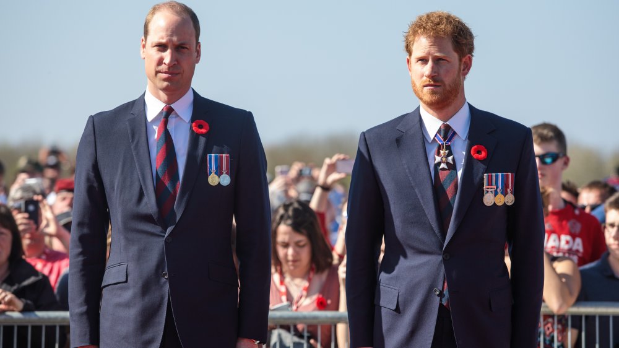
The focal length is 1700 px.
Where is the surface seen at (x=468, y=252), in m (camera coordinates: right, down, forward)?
(0.66, 0.33, 7.07)

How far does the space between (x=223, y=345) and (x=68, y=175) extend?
700 inches

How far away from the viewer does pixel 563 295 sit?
10.4 meters

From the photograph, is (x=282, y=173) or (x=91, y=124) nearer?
(x=91, y=124)

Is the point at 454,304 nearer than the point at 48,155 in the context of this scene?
Yes

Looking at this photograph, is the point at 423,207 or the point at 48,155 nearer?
the point at 423,207

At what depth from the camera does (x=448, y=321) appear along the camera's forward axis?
7.11 meters

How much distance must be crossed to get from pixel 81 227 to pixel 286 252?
518cm

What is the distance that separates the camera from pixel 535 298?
7152 millimetres

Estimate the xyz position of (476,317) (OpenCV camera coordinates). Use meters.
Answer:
(0.69, 0.59, 7.03)

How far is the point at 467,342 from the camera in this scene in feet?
23.0

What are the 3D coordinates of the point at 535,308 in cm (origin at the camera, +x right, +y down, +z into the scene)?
(95, 57, 714)

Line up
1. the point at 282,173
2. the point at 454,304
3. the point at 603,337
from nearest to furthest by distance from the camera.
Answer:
the point at 454,304 → the point at 603,337 → the point at 282,173

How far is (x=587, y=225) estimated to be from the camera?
12.3 m

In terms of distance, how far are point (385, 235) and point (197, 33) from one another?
122 centimetres

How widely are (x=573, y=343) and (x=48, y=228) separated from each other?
598 cm

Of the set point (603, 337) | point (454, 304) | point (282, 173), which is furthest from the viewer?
point (282, 173)

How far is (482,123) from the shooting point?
7.48m

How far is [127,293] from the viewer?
23.4ft

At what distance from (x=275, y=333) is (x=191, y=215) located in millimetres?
3614

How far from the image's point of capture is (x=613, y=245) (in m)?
11.5

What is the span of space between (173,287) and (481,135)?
1.49 metres

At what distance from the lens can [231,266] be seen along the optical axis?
730 cm
